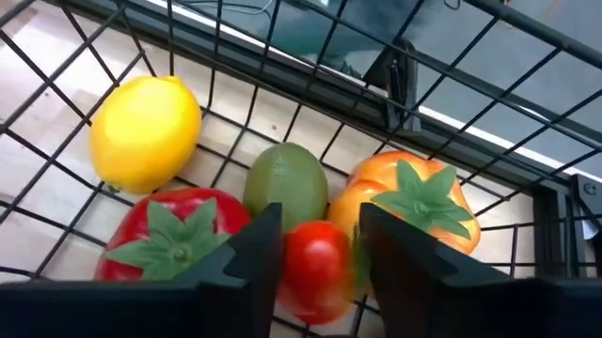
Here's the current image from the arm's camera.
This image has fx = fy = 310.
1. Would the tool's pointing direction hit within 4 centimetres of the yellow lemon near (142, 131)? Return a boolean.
false
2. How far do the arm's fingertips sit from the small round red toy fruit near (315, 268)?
approx. 1.8 centimetres
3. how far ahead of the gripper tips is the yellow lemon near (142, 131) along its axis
approx. 4.9 centimetres
